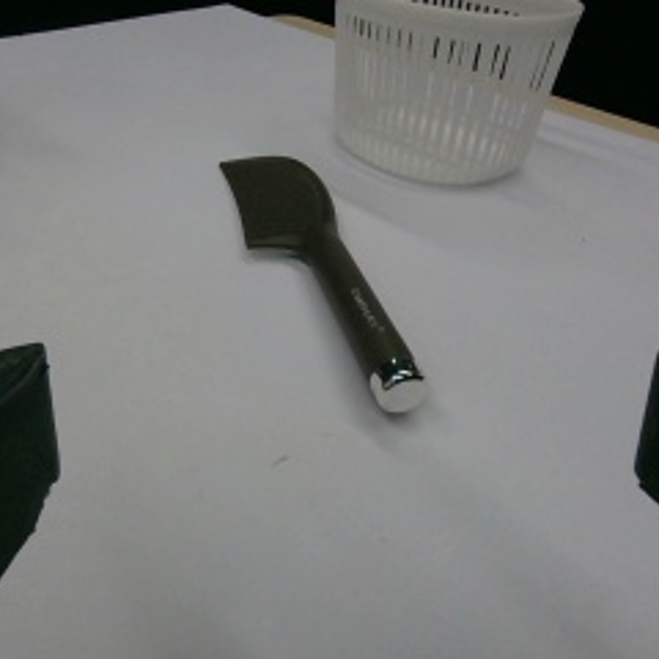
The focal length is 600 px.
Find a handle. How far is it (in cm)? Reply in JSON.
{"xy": [380, 350], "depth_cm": 21.0}
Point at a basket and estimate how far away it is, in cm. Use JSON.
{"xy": [446, 61], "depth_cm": 30.3}
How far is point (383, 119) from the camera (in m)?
0.343
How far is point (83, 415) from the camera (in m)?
0.210
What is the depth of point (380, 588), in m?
0.165
